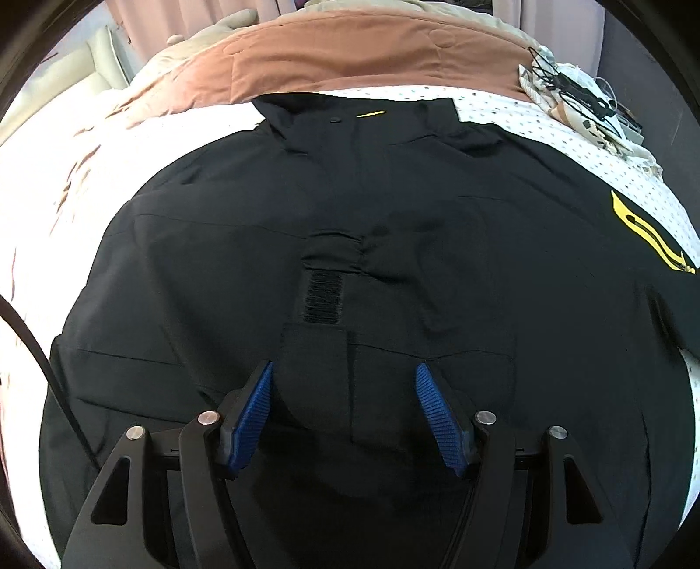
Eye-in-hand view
* **viewer distance to the surface at <530, 303>:** 138 mm
* **the surface at <533, 316> behind the surface at <422, 433> (depth):** 24 mm
* **camera range to the surface at <465, 375>:** 123 mm
* **depth to the surface at <453, 273>:** 149 mm
* **foreground pick, the surface at <231, 440> vs the surface at <495, 307>:** the surface at <231, 440>
